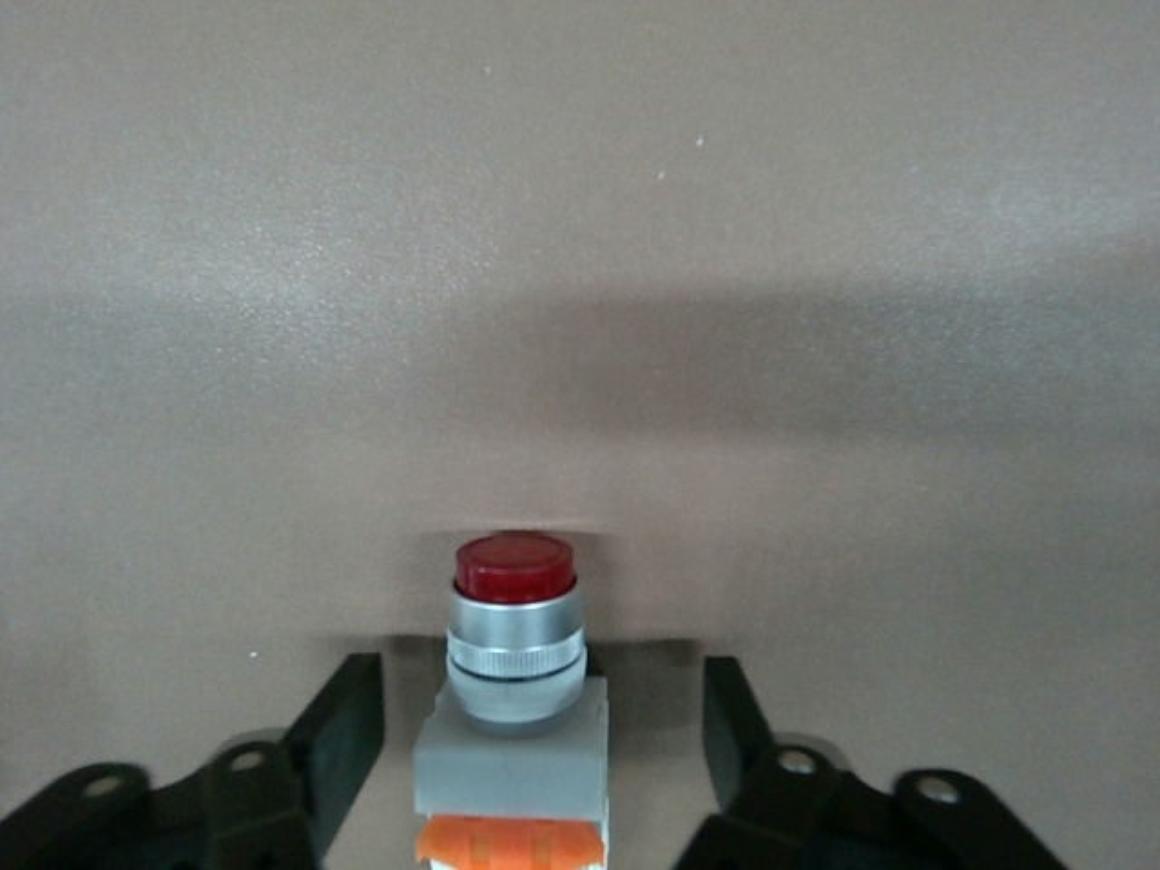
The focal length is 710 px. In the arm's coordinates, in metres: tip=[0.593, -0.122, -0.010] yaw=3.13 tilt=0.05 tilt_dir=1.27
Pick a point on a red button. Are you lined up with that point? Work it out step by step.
Red button: at (510, 566)
Spot straight below the gripper: (541, 708)
Offset right in the image ≈ -0.002 m
Offset up in the image ≈ 0.042 m
Image right, in the arm's axes = (cos(yaw), sin(yaw)) = (cos(3.13), sin(3.13)) = (-1.000, 0.012)
Image up, in the arm's axes = (-sin(yaw), cos(yaw)) = (-0.012, -1.000)
Move = offset right * image right + offset up * image up = -0.002 * (-1.000, 0.012) + 0.042 * (-0.012, -1.000) = (0.001, -0.042) m
Target = tip + move = (0.593, -0.122) + (0.001, -0.042) = (0.594, -0.164) m
Distance to move = sqrt(0.001^2 + (-0.042)^2) = 0.042 m
Lined up (within 0.02 m)? 0.042 >= 0.02, so no
